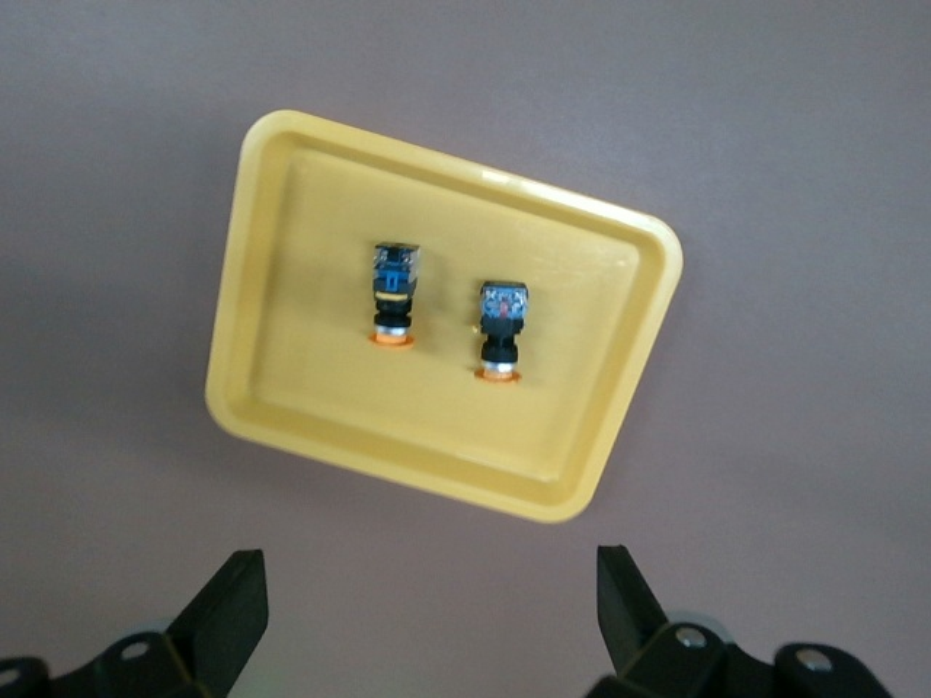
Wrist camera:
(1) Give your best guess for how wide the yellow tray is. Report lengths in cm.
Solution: around 32.7 cm
